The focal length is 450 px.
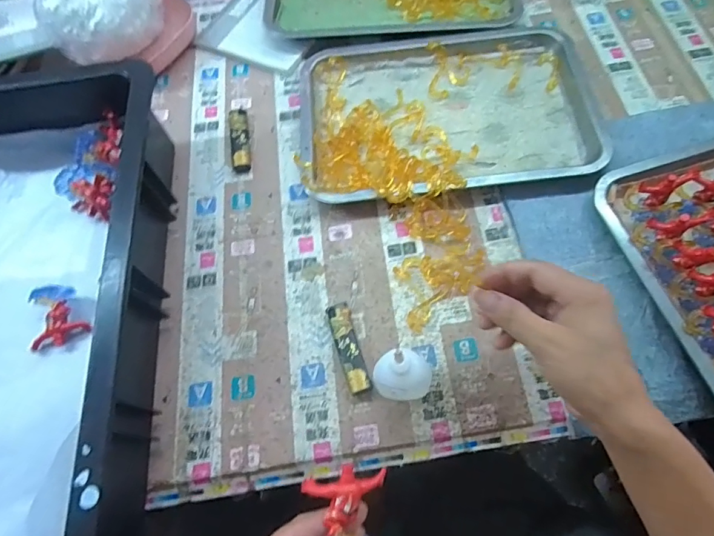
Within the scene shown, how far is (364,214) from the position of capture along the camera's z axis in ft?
1.487

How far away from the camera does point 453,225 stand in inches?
16.74

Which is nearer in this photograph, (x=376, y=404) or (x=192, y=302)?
(x=376, y=404)

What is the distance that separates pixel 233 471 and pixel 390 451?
12.5 centimetres

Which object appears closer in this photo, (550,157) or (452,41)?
(550,157)

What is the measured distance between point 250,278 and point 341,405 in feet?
0.490

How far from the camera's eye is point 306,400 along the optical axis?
0.383m

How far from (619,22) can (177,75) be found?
21.11 inches

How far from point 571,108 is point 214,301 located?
421 mm

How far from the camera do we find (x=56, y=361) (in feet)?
1.389

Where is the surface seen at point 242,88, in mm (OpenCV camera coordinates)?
(-132, -211, 547)

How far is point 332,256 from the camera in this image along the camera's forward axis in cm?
43.8

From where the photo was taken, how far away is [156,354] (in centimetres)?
41.3

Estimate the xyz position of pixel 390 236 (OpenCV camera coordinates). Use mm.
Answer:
(34, -31, 438)

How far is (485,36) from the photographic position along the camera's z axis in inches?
20.37

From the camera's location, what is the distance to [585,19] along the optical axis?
527 millimetres

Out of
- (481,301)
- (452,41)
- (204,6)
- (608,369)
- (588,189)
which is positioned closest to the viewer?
(608,369)

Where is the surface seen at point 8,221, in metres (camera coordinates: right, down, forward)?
(-0.347, -0.046, 0.491)

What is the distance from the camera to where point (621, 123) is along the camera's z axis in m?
0.461

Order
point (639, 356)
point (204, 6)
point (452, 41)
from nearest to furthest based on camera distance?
point (639, 356) < point (452, 41) < point (204, 6)

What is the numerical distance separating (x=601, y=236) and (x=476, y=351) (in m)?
0.166

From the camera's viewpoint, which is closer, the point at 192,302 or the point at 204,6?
the point at 192,302

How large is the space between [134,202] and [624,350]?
14.70 inches
